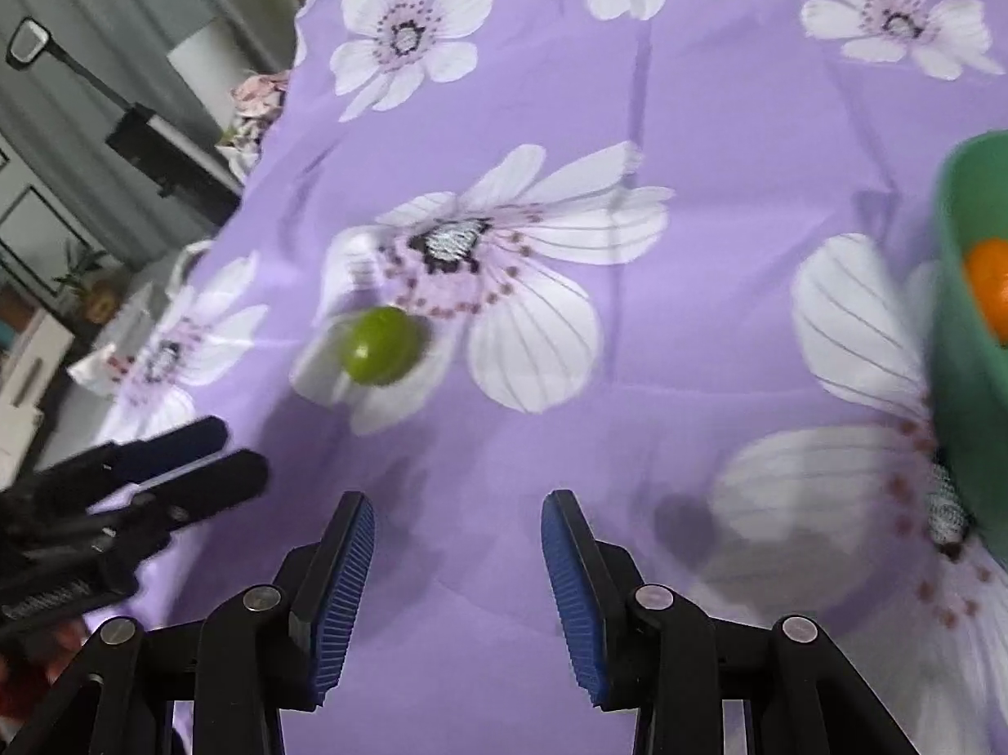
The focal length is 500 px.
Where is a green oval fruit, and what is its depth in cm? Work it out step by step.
Pixel: (384, 342)
Endpoints: (350, 378), (411, 317)
Size in the image = sqrt((411 - 350)^2 + (378 - 317)^2) = 86 px
True size ≈ 4.3 cm
Distance = focal length * true size / size in the image = 500 * 4.3 / 86 = 25.0 cm
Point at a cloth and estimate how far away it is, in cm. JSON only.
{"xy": [634, 121], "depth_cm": 30.0}
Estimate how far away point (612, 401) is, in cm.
19.7
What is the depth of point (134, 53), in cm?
101.9
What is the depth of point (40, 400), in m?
1.439
